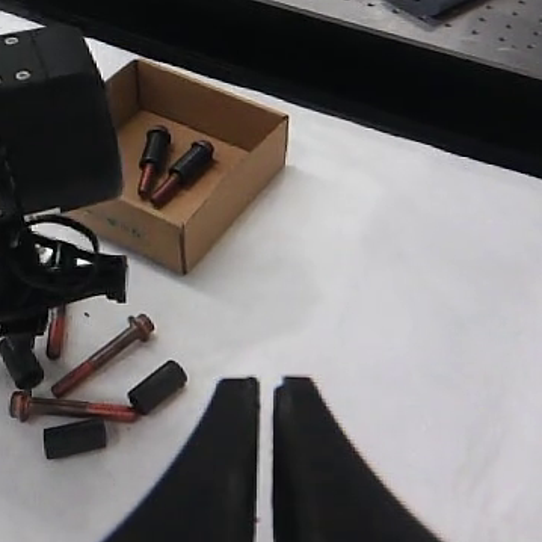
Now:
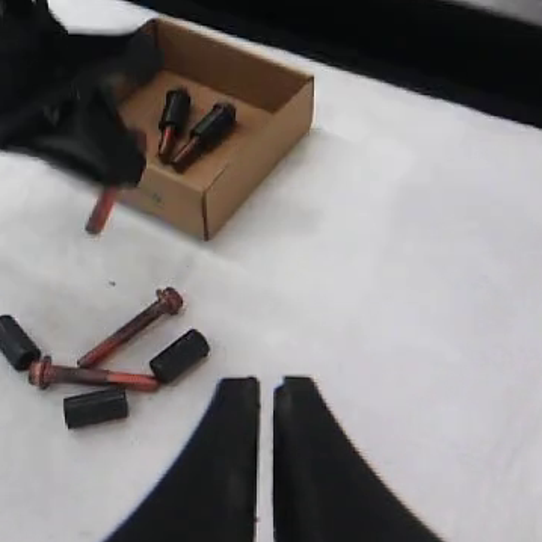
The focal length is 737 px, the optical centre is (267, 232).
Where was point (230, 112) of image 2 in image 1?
[208, 150]
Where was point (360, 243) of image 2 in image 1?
[332, 276]
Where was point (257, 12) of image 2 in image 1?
[234, 54]
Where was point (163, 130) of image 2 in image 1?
[144, 168]
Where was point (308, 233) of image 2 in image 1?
[283, 266]
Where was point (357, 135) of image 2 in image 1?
[329, 172]
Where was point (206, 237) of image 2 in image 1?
[183, 271]
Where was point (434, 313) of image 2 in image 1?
[402, 342]
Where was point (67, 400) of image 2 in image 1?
[46, 431]
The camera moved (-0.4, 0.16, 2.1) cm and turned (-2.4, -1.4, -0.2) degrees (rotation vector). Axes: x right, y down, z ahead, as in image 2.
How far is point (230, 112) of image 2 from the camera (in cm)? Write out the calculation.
In image 1: (208, 150)
Lens distortion: small
With the camera's turn undone = (208, 150) rotated by (2.4, 1.4, 0.2) degrees = (226, 119)
Parallax in y = 119 − 112 = 7 px, too small to triangulate
Depth by eye ≈ 56.4 cm
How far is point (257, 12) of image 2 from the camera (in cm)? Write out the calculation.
In image 1: (234, 54)
Lens distortion: small
With the camera's turn undone = (234, 54) rotated by (2.4, 1.4, 0.2) degrees = (252, 21)
Parallax in y = 21 − 12 = 9 px, too small to triangulate
Depth by eye ≈ 70.4 cm
